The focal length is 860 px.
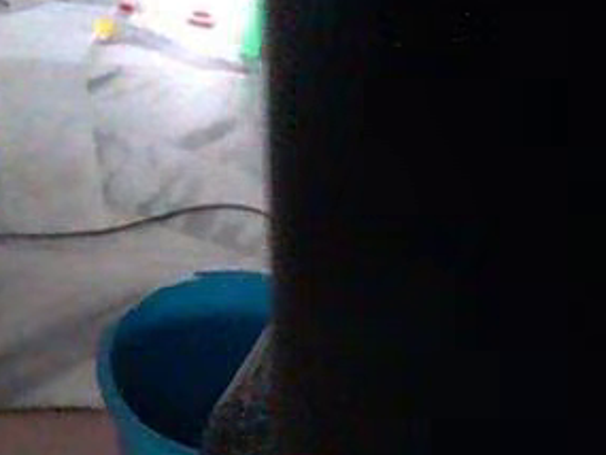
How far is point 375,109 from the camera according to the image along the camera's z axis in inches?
1.93

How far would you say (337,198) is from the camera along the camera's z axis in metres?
0.052

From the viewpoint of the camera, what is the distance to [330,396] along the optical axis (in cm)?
5.8

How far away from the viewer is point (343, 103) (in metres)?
0.049

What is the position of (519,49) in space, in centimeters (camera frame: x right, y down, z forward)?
(1.2, -1.0, 4.7)

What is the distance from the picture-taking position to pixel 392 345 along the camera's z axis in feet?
0.182

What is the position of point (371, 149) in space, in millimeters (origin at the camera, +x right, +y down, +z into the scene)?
(4, -5, 50)

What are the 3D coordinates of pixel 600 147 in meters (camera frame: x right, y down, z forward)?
(0.017, -0.005, 0.049)

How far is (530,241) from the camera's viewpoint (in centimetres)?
5.1

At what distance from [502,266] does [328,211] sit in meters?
0.011

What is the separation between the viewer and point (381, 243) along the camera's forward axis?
0.053 metres

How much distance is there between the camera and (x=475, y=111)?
0.049 m

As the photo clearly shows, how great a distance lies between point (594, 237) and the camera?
2.01 inches
